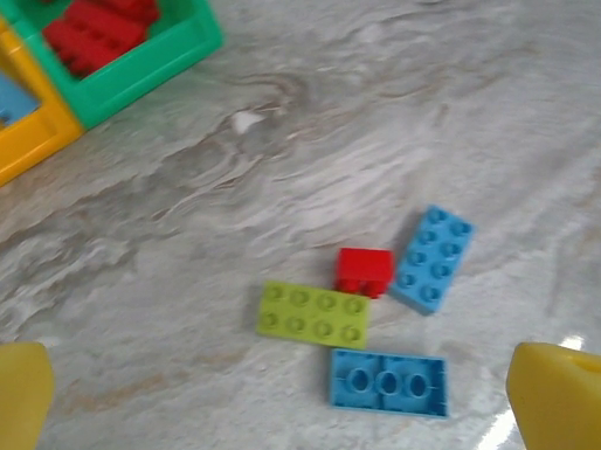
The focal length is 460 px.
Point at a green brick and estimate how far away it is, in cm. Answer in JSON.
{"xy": [330, 318], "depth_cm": 27.0}
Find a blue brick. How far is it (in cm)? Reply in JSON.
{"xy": [398, 383], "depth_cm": 25.3}
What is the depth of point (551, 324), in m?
0.287
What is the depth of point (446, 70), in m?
0.364
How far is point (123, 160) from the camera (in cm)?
33.2
